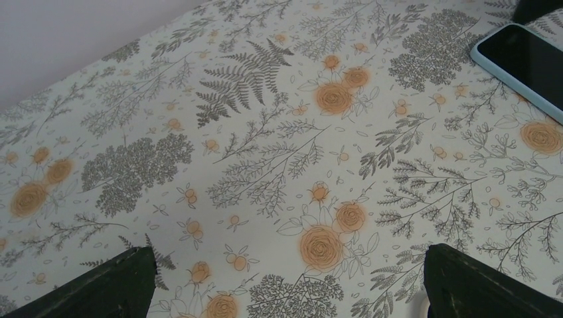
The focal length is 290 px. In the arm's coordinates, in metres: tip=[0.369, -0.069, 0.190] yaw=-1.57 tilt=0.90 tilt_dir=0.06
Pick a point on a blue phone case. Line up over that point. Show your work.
Blue phone case: pixel (491, 67)
Spot straight below the gripper: (304, 286)
Offset right in the image ≈ 0.227 m
Offset up in the image ≈ 0.232 m
Image right, in the arm's axes = (cos(yaw), sin(yaw)) = (cos(-1.57), sin(-1.57)) = (0.001, -1.000)
Image up, in the arm's axes = (-sin(yaw), cos(yaw)) = (1.000, 0.001)
Move = offset right × image right + offset up × image up = 0.227 × (0.001, -1.000) + 0.232 × (1.000, 0.001) = (0.232, -0.227) m
Target = tip + move = (0.369, -0.069) + (0.232, -0.227) = (0.601, -0.296) m
Distance to move = √(0.232² + (-0.227)²) = 0.325 m
Lined up before moving (within 0.02 m)? 0.325 ≥ 0.02, so no
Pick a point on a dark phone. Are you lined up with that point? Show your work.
Dark phone: pixel (514, 49)
Spot straight below the gripper: (304, 286)
Offset right in the image ≈ 0.257 m
Offset up in the image ≈ 0.253 m
Image right, in the arm's axes = (cos(yaw), sin(yaw)) = (cos(-1.57), sin(-1.57)) = (0.001, -1.000)
Image up, in the arm's axes = (-sin(yaw), cos(yaw)) = (1.000, 0.001)
Move = offset right × image right + offset up × image up = 0.257 × (0.001, -1.000) + 0.253 × (1.000, 0.001) = (0.253, -0.257) m
Target = tip + move = (0.369, -0.069) + (0.253, -0.257) = (0.622, -0.326) m
Distance to move = √(0.253² + (-0.257)²) = 0.361 m
Lined up (within 0.02 m)? 0.361 ≥ 0.02, so no
